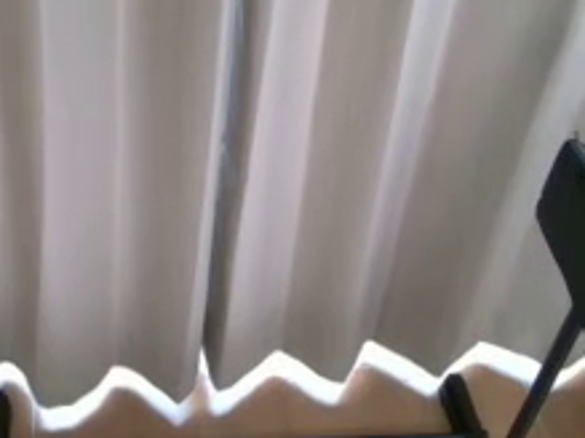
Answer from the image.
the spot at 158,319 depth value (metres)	1.30
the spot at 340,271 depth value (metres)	1.30
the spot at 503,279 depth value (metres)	1.44
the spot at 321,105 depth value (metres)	1.12
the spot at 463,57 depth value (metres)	1.13
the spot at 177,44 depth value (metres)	0.98
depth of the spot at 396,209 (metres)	1.28
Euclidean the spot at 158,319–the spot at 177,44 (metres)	0.48
